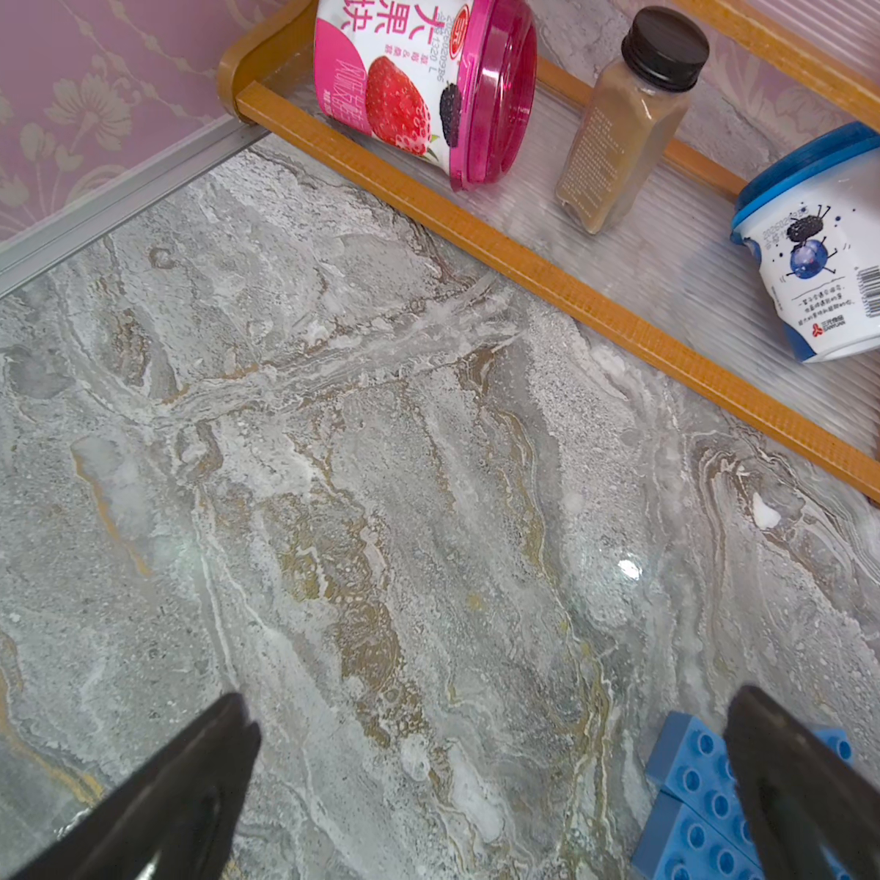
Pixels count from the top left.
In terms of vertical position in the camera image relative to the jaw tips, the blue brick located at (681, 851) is further down.
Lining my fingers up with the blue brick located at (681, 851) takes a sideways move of 0.081 m to the right.
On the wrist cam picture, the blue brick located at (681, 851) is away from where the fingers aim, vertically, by 0.156 m down.
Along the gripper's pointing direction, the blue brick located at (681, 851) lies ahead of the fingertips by 0.050 m.
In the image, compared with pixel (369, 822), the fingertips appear higher.
